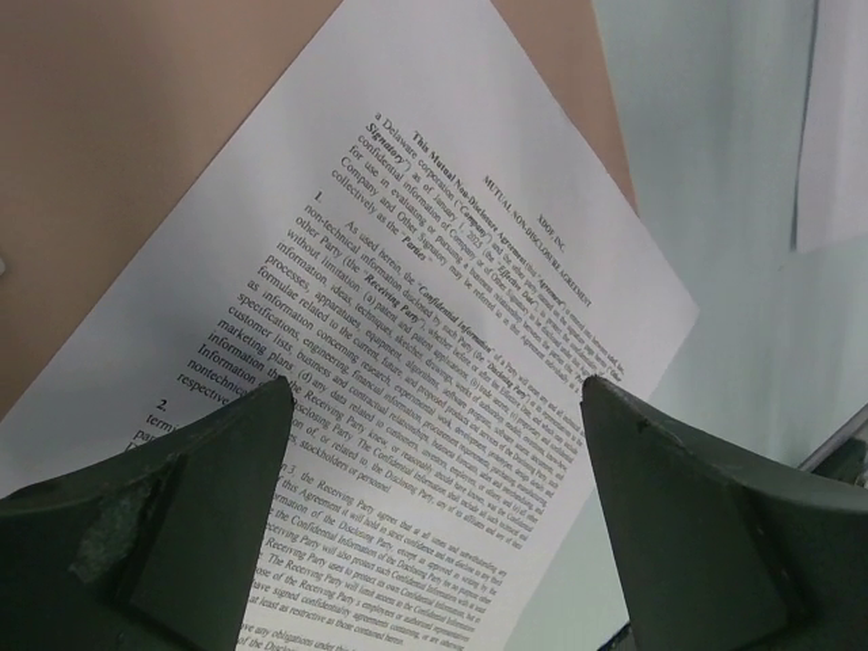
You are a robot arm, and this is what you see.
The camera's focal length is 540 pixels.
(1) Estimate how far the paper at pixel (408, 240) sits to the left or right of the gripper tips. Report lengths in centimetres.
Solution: Left: 0.6 cm.
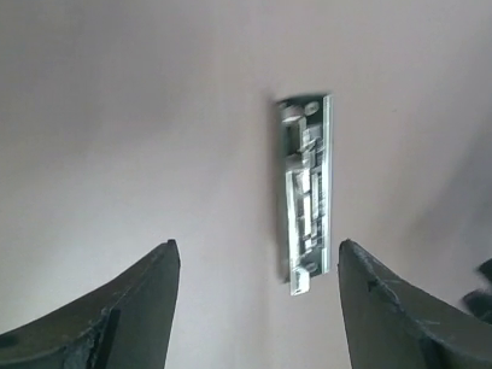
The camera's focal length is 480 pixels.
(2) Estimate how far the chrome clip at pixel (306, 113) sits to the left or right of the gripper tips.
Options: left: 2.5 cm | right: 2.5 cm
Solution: right: 2.5 cm
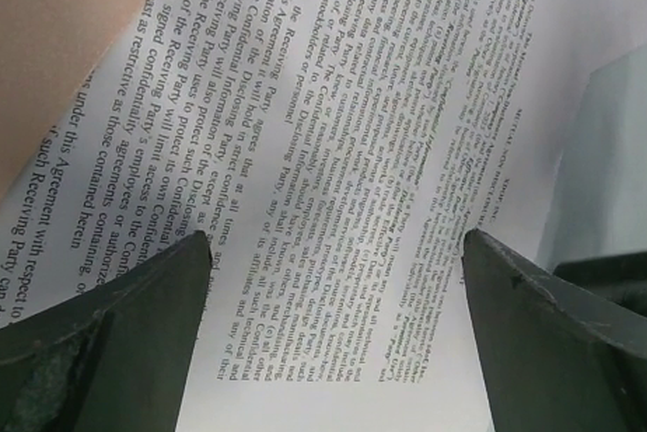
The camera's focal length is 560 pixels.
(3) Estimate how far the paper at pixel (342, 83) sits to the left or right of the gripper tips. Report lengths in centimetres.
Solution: Right: 0.5 cm.
